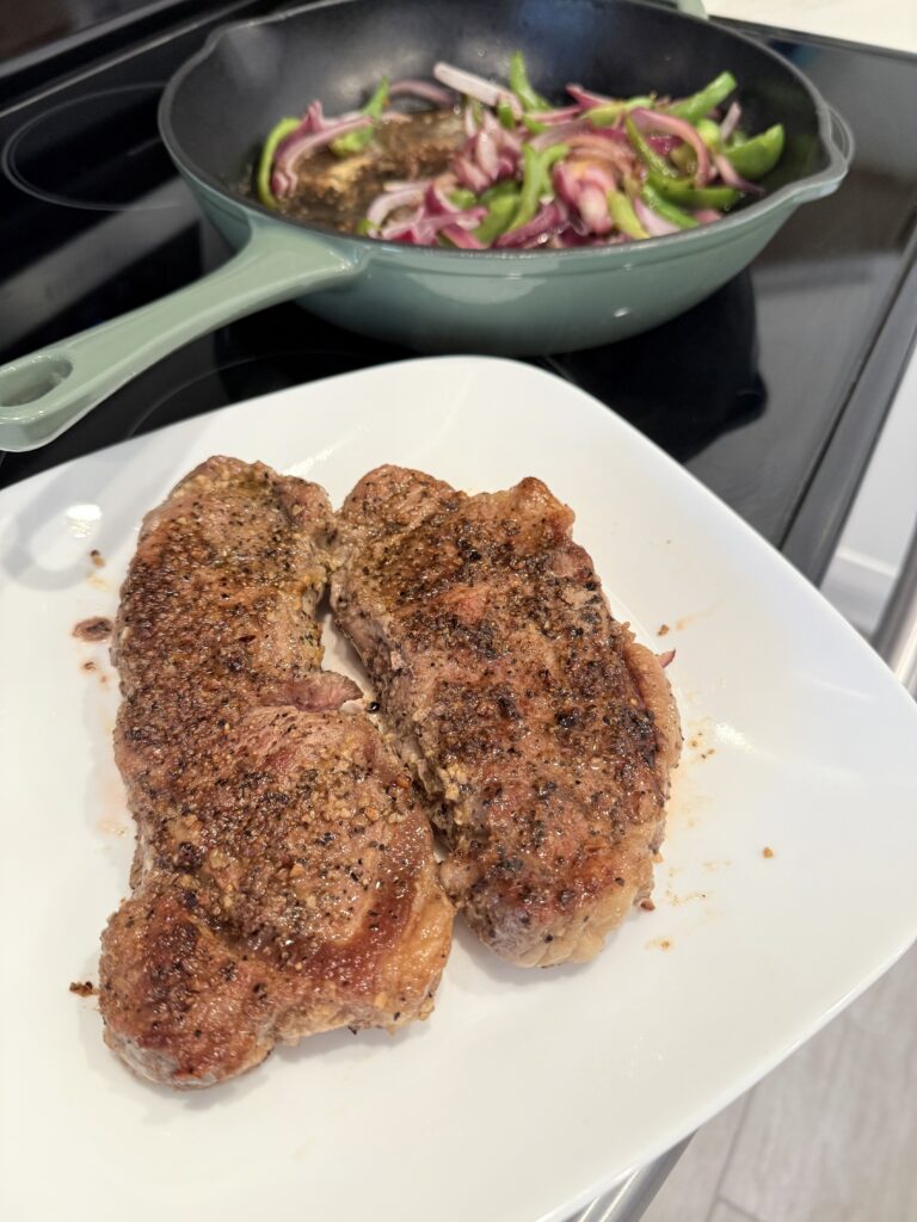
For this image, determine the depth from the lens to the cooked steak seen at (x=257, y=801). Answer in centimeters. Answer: Around 43.0 centimeters
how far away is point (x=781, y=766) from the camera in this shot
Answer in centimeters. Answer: Around 46.7 centimeters
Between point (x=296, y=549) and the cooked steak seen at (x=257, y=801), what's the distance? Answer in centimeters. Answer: Around 9.8 centimeters
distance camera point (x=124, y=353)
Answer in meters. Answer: Around 0.473 meters
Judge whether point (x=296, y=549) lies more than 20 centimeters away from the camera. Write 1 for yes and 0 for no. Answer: 1
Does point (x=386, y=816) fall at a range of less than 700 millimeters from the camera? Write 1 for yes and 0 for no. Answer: 1
